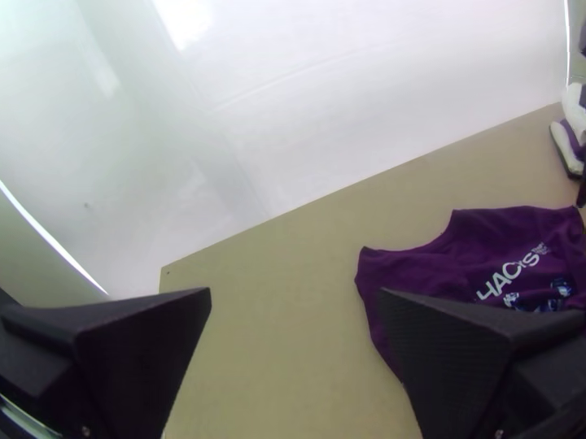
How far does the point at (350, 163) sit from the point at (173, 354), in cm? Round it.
63 cm

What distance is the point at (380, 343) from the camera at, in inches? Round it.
12 in

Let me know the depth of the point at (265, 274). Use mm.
468 mm

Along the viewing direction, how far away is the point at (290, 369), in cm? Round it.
34 cm

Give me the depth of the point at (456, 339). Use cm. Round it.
6 cm

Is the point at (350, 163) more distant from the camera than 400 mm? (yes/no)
Yes

